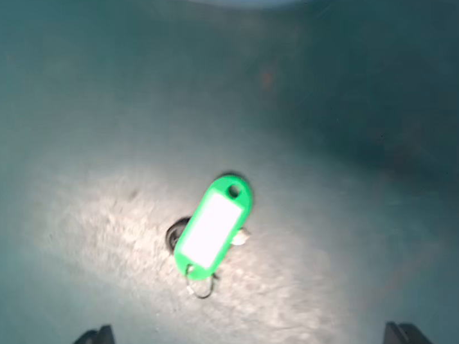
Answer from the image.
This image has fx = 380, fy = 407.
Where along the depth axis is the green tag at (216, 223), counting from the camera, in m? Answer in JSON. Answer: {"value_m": 0.182}
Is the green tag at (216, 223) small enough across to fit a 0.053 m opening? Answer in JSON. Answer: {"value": true}
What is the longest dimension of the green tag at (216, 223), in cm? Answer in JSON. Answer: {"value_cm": 5.0}
